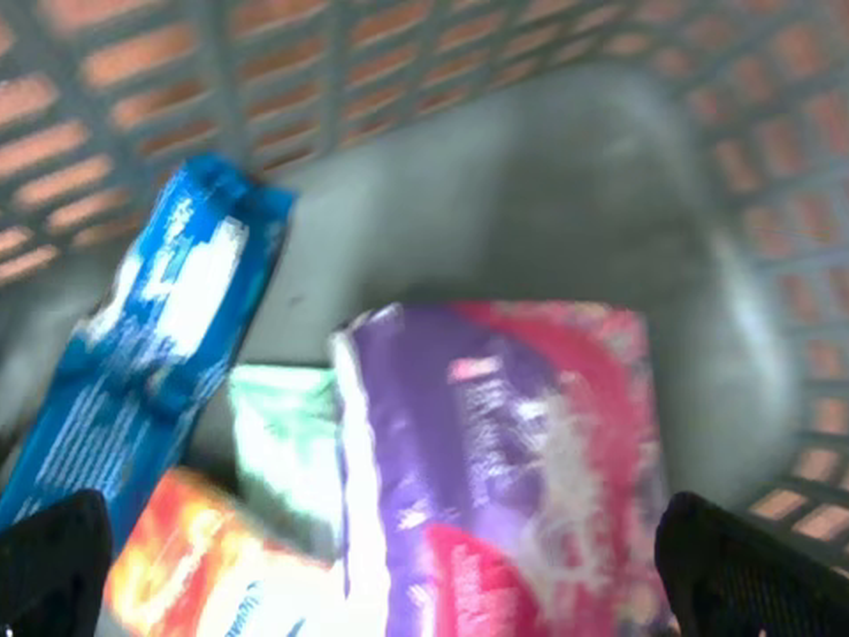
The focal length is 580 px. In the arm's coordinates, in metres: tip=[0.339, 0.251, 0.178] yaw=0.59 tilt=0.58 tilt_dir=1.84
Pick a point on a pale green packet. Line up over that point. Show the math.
Pale green packet: pixel (283, 397)
Where the gripper would land: (309, 436)
Error right in the picture ≈ -0.010 m
Error up in the picture ≈ 0.015 m
Picture right, in the arm's axes = (cos(yaw), sin(yaw)) = (cos(0.59), sin(0.59)) = (0.831, 0.556)
Picture up, in the arm's axes = (-sin(yaw), cos(yaw)) = (-0.556, 0.831)
Move = error right × picture right + error up × picture up = -0.010 × (0.831, 0.556) + 0.015 × (-0.556, 0.831) = (-0.017, 0.007) m
Target = tip + move = (0.339, 0.251) + (-0.017, 0.007) = (0.322, 0.258) m
Distance to move = √((-0.017)² + 0.007²) = 0.018 m
Lined up to begin with (within 0.02 m)? 0.018 < 0.02, so yes
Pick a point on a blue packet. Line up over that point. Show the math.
Blue packet: pixel (151, 351)
Where the gripper would land: (309, 436)
Error right in the picture ≈ -0.062 m
Error up in the picture ≈ 0.033 m
Picture right, in the arm's axes = (cos(yaw), sin(yaw)) = (cos(0.59), sin(0.59)) = (0.831, 0.556)
Picture up, in the arm's axes = (-sin(yaw), cos(yaw)) = (-0.556, 0.831)
Move = error right × picture right + error up × picture up = -0.062 × (0.831, 0.556) + 0.033 × (-0.556, 0.831) = (-0.070, -0.007) m
Target = tip + move = (0.339, 0.251) + (-0.070, -0.007) = (0.269, 0.244) m
Distance to move = √((-0.070)² + (-0.007)²) = 0.070 m
Lined up to begin with (within 0.02 m)? 0.070 ≥ 0.02, so no
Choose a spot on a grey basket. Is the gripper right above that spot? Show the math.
Grey basket: pixel (13, 114)
Where the gripper would land: (309, 436)
Error right in the picture ≈ -0.079 m
Error up in the picture ≈ 0.085 m
Picture right, in the arm's axes = (cos(yaw), sin(yaw)) = (cos(0.59), sin(0.59)) = (0.831, 0.556)
Picture up, in the arm's axes = (-sin(yaw), cos(yaw)) = (-0.556, 0.831)
Move = error right × picture right + error up × picture up = -0.079 × (0.831, 0.556) + 0.085 × (-0.556, 0.831) = (-0.113, 0.027) m
Target = tip + move = (0.339, 0.251) + (-0.113, 0.027) = (0.226, 0.278) m
Distance to move = √((-0.113)² + 0.027²) = 0.116 m
Lined up (within 0.02 m)? 0.116 ≥ 0.02, so no
